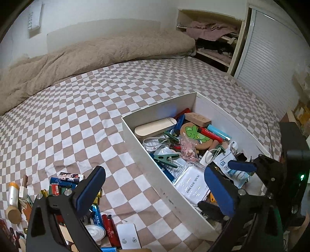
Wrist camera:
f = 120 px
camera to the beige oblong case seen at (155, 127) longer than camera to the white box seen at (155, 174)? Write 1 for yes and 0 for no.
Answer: 1
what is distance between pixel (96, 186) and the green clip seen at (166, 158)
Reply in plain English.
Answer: approx 0.168 metres
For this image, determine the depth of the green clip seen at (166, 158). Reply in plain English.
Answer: Close to 0.238 metres.
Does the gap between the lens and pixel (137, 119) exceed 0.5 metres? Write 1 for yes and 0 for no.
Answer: 0
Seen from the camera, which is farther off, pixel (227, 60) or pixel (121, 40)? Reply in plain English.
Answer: Pixel (227, 60) sits farther back.
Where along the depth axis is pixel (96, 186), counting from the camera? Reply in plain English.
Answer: Depth: 0.089 metres.
